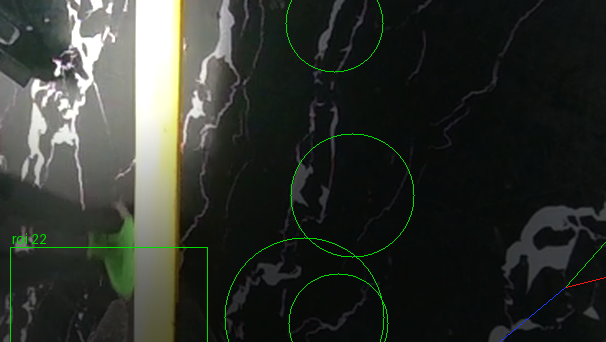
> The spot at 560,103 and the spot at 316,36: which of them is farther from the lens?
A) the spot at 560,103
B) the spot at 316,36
B
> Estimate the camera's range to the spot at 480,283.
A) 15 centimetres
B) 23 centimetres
B
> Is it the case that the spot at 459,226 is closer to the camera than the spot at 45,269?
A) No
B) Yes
B
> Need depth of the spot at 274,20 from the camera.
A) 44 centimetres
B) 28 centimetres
B
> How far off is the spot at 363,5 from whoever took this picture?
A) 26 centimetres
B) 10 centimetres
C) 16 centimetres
A
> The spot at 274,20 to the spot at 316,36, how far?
2 centimetres
